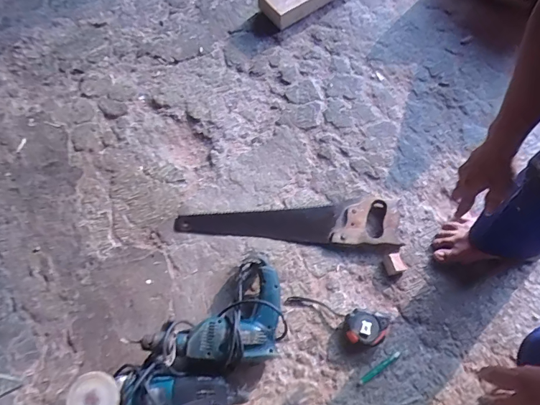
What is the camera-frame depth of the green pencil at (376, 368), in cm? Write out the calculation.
Edges: (357, 384), (400, 352)
Physical size across the line of sight ≈ 10.9 cm
Apparent size = √((400 - 357)² + (384 - 352)²) = 54 px
Focal length ≈ 410 px
Depth = focal length · physical size / apparent size = 410 · 10.9 / 54 = 82.8 cm
